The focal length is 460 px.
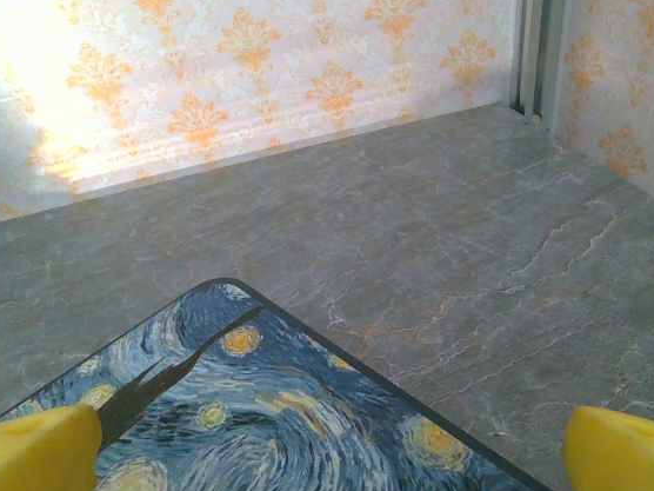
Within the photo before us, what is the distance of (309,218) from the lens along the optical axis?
34.7cm

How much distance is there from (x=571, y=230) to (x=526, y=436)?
151 mm

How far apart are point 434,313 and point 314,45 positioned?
0.311 metres

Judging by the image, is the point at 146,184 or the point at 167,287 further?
the point at 146,184

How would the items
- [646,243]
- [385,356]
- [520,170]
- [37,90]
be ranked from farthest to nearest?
[37,90] > [520,170] > [646,243] > [385,356]

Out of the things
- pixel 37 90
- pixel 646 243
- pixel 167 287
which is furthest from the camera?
pixel 37 90

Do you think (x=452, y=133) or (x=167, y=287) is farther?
(x=452, y=133)

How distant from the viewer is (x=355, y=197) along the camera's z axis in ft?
1.184

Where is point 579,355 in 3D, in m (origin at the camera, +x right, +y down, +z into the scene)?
(0.117, 0.051, 0.210)

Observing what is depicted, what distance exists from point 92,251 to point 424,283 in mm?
261

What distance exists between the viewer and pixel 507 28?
46.8 cm

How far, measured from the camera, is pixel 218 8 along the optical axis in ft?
1.363

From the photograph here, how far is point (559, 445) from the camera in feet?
0.583

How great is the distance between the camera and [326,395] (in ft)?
0.414

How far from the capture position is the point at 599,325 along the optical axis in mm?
221

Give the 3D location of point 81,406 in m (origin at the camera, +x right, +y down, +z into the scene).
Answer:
(-0.048, 0.031, 0.088)

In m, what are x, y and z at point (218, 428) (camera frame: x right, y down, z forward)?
(-0.030, 0.050, 0.124)

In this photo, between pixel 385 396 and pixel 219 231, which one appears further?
pixel 219 231

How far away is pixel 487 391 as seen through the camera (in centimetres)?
20.3

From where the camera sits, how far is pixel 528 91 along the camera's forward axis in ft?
1.557

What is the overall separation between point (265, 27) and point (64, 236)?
0.850 ft

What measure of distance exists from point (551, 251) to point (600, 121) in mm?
226
